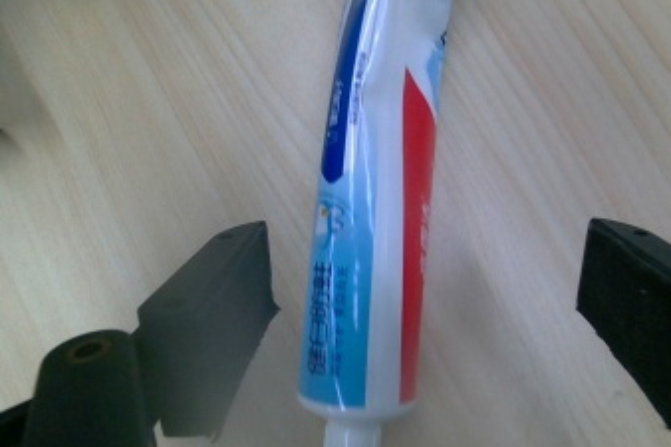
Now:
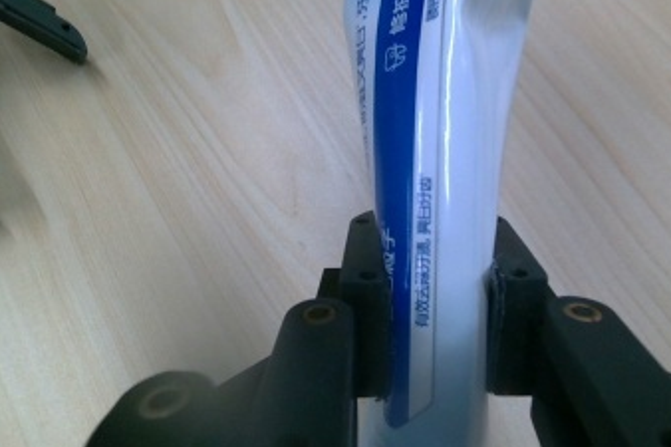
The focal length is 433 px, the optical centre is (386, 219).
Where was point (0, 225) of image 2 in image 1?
[12, 140]
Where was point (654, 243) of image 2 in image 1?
out of view
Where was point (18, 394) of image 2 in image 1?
[41, 318]
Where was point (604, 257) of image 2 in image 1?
[670, 212]
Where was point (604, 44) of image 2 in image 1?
out of view
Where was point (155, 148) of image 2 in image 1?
[181, 63]
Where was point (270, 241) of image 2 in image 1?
[307, 173]
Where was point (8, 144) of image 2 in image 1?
[17, 49]
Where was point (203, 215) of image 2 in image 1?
[233, 141]
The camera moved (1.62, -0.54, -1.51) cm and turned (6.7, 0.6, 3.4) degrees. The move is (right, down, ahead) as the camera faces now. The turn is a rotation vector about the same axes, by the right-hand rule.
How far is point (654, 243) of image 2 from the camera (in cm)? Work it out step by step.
Match in image 1: out of view, so can't triangulate
Depth: about 18.4 cm
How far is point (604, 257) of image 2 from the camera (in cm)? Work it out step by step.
Match in image 1: (670, 212)
Lens distortion: small
Corrected for the turn = (670, 212) rotated by (-6.7, -0.6, -3.4) degrees = (665, 246)
Disparity in x = 665 - 604 = 61 px
Pixels from centre = 665 - 386 = 279 px
Depth = (focal length * move right - pixels from centre * move ahead) / disparity = (433 * 1.62 - 279 * (-1.51)) / 61 = (701.46 - (-421.29)) / 61 = 1122.75 / 61 = 18.4 cm
